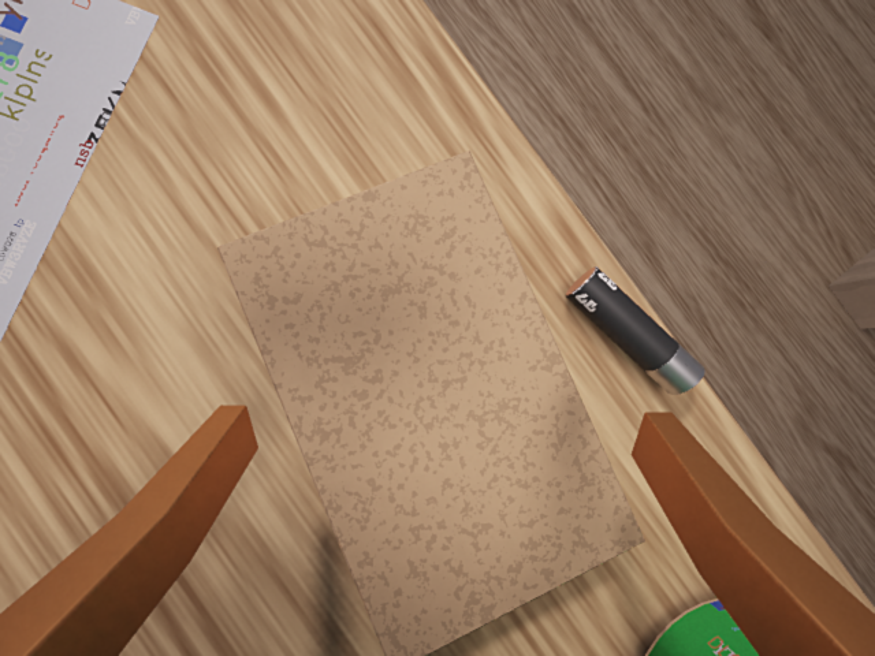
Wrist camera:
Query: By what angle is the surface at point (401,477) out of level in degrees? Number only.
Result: 0
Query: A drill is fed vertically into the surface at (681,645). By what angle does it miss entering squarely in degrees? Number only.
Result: 90
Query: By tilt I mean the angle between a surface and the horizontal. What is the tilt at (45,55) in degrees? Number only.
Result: 0
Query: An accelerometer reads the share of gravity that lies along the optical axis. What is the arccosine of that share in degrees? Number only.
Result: 6
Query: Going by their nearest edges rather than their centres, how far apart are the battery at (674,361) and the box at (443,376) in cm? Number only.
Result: 1.4
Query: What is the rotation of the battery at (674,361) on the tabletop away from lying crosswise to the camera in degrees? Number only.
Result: 43
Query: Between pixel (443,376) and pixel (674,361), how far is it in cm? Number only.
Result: 7.6
